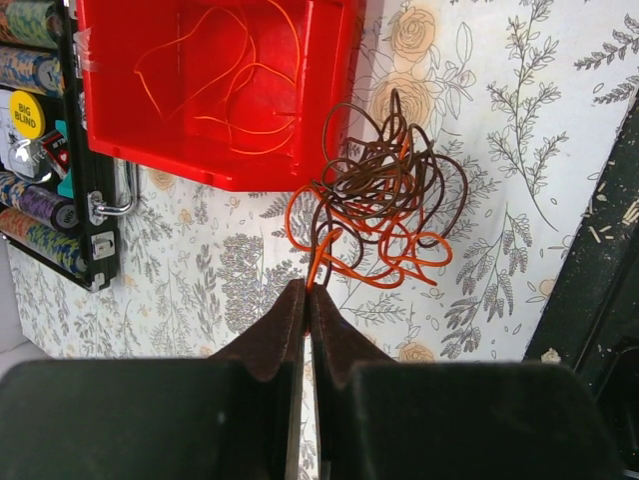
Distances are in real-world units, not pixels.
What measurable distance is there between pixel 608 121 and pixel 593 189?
0.110ft

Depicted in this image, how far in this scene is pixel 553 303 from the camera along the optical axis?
9.25 inches

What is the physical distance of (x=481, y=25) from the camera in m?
0.207

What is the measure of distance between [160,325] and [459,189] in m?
0.357

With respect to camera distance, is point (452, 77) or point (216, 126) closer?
point (452, 77)

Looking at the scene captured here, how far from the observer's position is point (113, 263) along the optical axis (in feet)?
1.450

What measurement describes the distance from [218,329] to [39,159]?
287mm

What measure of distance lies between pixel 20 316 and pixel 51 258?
322mm

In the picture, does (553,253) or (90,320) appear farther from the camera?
(90,320)

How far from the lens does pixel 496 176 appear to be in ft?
0.731

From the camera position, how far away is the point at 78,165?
37.6 centimetres

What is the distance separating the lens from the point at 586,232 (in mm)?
220

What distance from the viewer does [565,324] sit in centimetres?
23.6

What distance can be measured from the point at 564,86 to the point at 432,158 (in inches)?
2.88

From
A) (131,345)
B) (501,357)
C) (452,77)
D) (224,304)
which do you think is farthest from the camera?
(131,345)

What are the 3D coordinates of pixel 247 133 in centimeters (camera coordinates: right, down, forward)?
(-5.0, -8.5, 30.1)

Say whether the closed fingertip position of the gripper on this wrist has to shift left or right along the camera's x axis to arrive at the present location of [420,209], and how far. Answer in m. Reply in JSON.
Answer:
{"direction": "right", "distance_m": 0.068}

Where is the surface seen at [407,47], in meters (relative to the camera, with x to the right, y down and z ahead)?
(0.057, -0.115, 0.229)

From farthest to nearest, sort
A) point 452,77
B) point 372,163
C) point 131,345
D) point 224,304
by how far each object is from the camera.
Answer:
1. point 131,345
2. point 224,304
3. point 452,77
4. point 372,163

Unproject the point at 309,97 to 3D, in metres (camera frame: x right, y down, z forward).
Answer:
(-0.001, -0.084, 0.225)

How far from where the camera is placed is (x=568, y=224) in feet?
0.688

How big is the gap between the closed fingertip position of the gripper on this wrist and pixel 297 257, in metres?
0.165

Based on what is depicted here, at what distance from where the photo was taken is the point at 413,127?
0.234 meters

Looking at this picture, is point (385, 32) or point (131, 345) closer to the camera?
point (385, 32)

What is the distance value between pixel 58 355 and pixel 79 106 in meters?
0.448

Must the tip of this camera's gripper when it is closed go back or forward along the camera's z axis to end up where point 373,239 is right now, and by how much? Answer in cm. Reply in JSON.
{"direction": "forward", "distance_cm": 12.5}

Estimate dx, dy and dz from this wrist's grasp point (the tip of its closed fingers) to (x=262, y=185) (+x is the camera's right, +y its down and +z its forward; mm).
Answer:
(-28, -52, 84)
